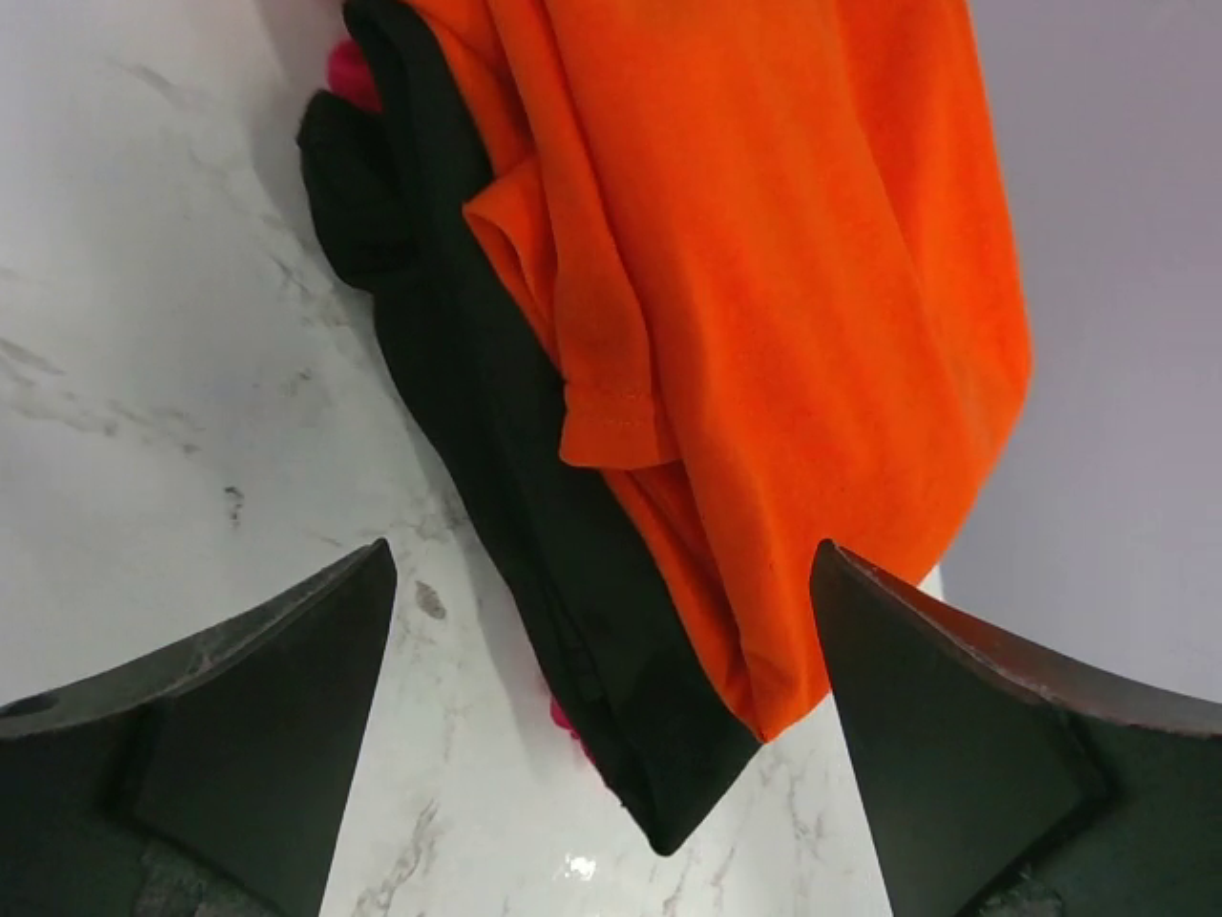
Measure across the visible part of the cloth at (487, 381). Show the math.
True size ≈ 18.6 cm
Edges: (365, 115), (693, 828)
Size in the image = sqrt((693 - 365)^2 + (828 - 115)^2) = 785 px
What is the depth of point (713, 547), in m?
0.175
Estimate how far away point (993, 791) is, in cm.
8.0
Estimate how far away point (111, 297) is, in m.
0.144
